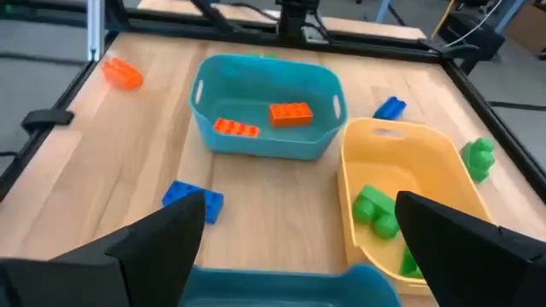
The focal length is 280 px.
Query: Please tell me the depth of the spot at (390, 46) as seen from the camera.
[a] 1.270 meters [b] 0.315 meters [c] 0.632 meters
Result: [c] 0.632 meters
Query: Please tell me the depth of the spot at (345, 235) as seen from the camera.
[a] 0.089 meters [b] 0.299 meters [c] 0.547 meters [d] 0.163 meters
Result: [b] 0.299 meters
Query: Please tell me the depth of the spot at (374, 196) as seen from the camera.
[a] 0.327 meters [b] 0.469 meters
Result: [a] 0.327 meters
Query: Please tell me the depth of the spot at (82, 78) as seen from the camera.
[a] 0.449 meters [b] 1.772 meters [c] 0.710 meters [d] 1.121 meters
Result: [a] 0.449 meters
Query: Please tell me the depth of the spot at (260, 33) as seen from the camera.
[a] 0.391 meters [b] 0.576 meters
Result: [b] 0.576 meters
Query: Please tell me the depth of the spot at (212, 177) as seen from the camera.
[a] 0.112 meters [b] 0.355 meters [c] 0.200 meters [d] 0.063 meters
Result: [b] 0.355 meters
